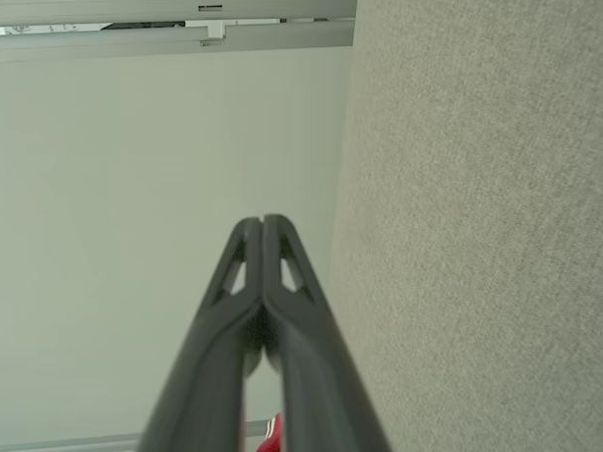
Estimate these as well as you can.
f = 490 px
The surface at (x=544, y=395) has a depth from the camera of 209mm.
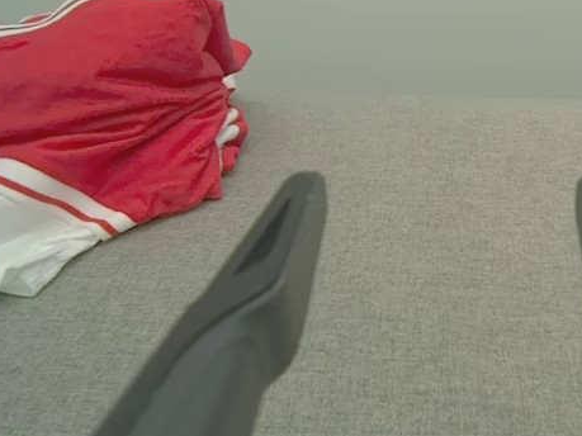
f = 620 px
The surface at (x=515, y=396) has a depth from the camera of 231mm.
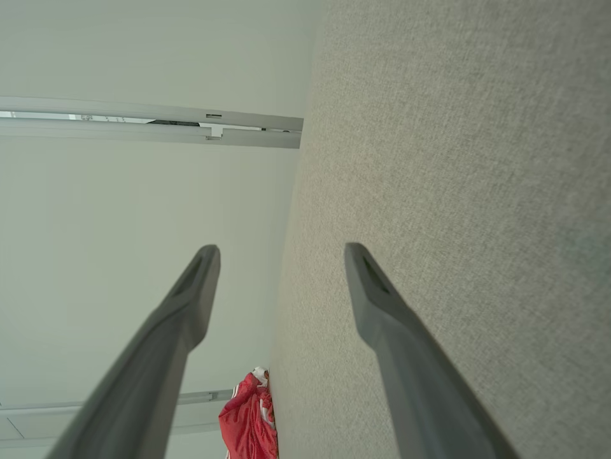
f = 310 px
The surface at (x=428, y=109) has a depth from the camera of 184mm.
